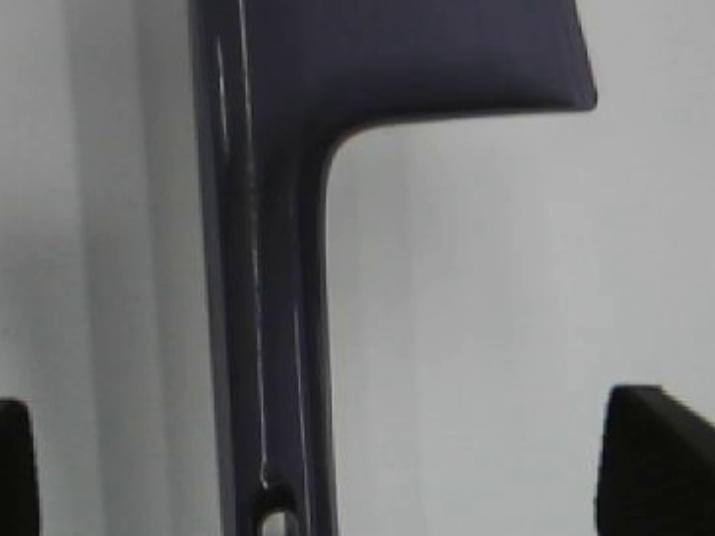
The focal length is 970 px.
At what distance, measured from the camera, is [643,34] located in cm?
25.6

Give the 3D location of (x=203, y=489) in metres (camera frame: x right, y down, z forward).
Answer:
(-0.039, 0.056, 0.250)

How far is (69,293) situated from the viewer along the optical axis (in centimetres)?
23.2

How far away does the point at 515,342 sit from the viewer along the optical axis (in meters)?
0.264

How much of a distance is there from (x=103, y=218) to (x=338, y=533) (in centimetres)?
10.2

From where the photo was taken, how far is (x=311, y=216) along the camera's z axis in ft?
0.782

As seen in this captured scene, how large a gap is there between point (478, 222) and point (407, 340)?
0.036 metres

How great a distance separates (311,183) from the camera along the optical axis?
0.776 ft

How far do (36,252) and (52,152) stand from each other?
0.080ft

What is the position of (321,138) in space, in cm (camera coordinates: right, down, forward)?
(-0.9, -3.2, 23.5)

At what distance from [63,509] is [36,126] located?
95 millimetres

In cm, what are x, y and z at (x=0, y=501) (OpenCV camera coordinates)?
(-3.9, 2.6, 10.7)

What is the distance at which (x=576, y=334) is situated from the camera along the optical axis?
26.9cm

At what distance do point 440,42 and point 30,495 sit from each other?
157 millimetres

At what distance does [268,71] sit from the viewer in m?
0.229

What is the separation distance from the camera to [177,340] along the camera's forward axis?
0.789ft

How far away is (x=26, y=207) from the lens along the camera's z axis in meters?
0.225

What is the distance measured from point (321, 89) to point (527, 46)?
0.178 ft
